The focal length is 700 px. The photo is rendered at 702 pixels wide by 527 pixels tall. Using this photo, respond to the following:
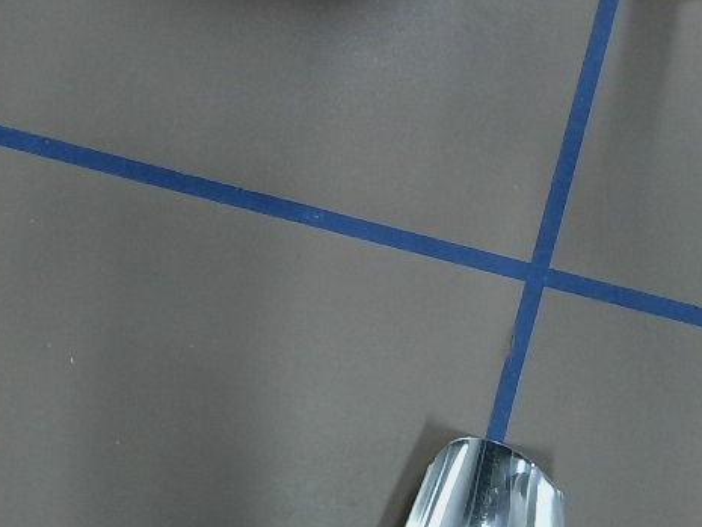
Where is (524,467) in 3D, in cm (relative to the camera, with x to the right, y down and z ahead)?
(8.7, 10.2, 35.1)

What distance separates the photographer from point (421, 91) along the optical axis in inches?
14.18

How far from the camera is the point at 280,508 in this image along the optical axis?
0.357 meters

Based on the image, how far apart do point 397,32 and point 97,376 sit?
0.766 feet

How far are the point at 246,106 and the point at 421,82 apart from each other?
3.58 inches

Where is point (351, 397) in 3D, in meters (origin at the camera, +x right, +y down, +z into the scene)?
(0.000, 0.069, 0.359)

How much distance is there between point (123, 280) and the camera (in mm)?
353

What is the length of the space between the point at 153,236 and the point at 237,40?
10.9 centimetres

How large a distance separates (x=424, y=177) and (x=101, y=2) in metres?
0.187

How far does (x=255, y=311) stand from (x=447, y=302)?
9.9 cm

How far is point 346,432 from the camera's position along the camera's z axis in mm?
359

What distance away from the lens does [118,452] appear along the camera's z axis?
0.353 metres

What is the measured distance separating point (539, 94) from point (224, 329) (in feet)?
0.667

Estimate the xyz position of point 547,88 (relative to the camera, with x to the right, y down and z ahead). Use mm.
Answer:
(102, -91, 363)

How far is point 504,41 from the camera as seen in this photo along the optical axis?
36.2cm

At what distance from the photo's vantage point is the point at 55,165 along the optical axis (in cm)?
35.1

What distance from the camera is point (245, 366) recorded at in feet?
1.169

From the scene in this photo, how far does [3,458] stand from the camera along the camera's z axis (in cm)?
35.0
